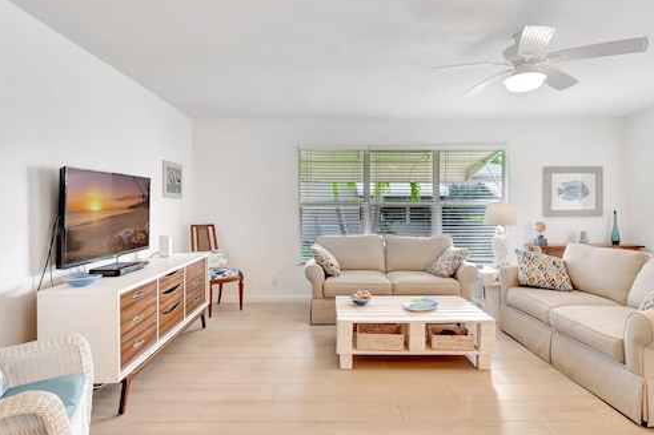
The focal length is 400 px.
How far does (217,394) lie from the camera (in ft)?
9.02

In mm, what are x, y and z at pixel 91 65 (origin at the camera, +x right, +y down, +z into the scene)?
(-1867, -1207, 3160)

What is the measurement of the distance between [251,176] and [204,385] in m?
3.07

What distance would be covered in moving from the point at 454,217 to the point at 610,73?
249 cm

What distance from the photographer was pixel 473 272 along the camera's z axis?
14.3ft

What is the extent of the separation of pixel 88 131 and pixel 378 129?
347 cm

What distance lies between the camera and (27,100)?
251 centimetres

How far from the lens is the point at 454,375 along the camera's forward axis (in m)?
3.01

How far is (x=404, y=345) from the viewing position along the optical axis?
10.5 ft

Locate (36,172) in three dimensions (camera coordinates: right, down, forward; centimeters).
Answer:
(-188, -29, 260)

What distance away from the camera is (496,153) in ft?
17.8

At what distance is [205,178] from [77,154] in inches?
94.9

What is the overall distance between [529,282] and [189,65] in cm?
370

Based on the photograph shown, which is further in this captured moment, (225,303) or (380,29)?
(225,303)

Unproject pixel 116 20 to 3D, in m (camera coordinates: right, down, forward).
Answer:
(-1.36, -1.28, 2.57)

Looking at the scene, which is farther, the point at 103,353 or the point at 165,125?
the point at 165,125

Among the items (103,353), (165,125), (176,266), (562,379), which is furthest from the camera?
(165,125)

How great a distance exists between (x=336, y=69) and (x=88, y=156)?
213 centimetres

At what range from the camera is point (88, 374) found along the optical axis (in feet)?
6.61

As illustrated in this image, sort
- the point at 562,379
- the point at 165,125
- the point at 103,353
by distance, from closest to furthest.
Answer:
the point at 103,353 → the point at 562,379 → the point at 165,125

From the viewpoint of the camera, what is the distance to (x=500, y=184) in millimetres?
5438

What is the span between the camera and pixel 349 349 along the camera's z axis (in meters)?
3.15

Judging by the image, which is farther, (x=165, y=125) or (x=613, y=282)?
(x=165, y=125)
